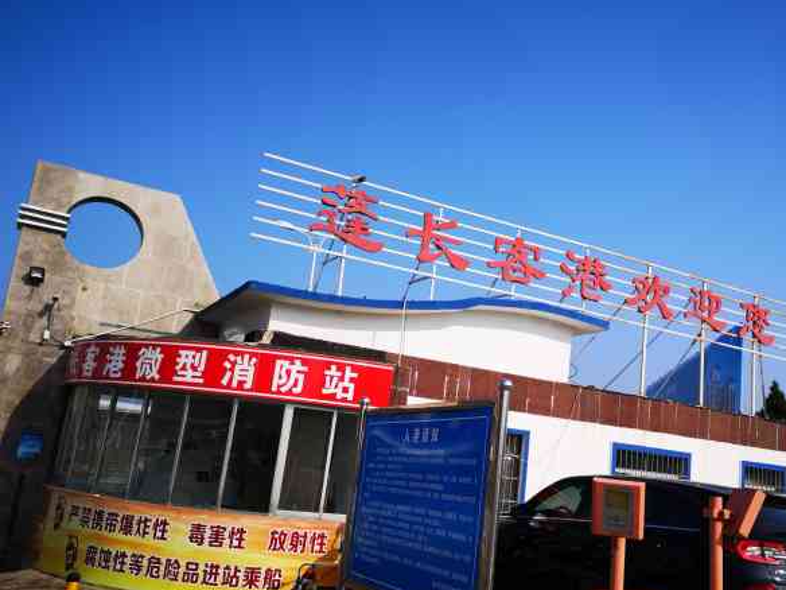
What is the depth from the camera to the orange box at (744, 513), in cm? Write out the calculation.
Edge pixels: (752, 488), (735, 537)
Actual span parallel to the image plane: about 26.6 cm
Apparent span = sqrt((752 - 735)^2 + (537 - 488)^2) = 52 px
Focal length: about 730 px
Depth = focal length * actual span / apparent span = 730 * 26.6 / 52 = 373.4 cm
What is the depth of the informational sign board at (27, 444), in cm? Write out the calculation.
Edge pixels: (28, 431), (28, 461)
Actual span parallel to the image plane: about 34.5 cm
Apparent span = 461 - 431 = 30 px
Depth = focal length * actual span / apparent span = 730 * 34.5 / 30 = 839.5 cm
